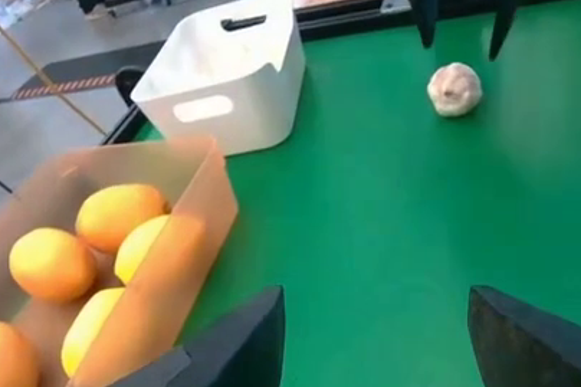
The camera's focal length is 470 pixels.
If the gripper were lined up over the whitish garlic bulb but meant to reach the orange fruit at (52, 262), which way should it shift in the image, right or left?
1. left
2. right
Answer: 1.
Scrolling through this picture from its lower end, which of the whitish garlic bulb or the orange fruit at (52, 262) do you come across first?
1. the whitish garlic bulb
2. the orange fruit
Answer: 2.
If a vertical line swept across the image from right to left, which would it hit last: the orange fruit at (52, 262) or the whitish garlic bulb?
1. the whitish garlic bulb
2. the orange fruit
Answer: 2.
